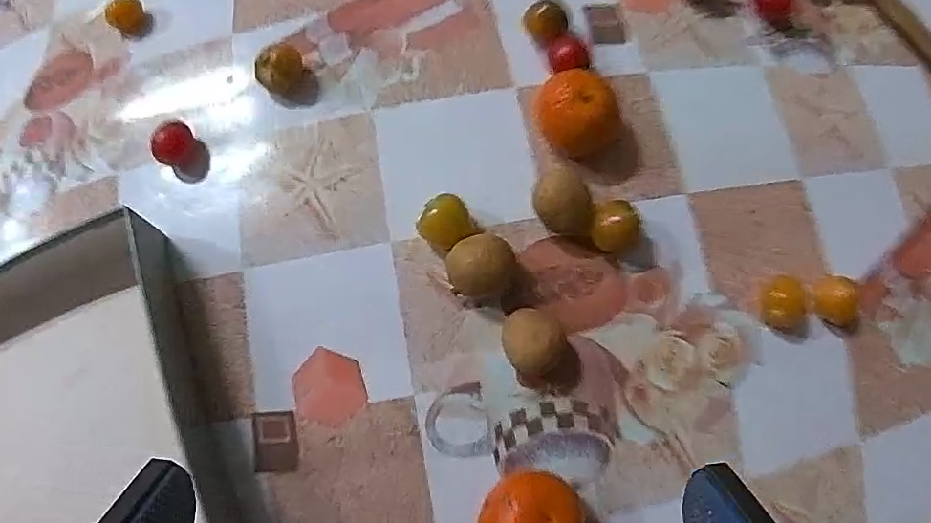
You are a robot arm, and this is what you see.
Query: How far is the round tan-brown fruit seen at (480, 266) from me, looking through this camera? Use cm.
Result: Roughly 21.8 cm.
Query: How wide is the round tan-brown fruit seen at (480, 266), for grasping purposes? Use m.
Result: roughly 0.026 m
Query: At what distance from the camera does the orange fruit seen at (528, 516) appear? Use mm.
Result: That's 191 mm.
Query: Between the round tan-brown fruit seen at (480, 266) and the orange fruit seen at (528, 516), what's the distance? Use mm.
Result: It comes to 92 mm.
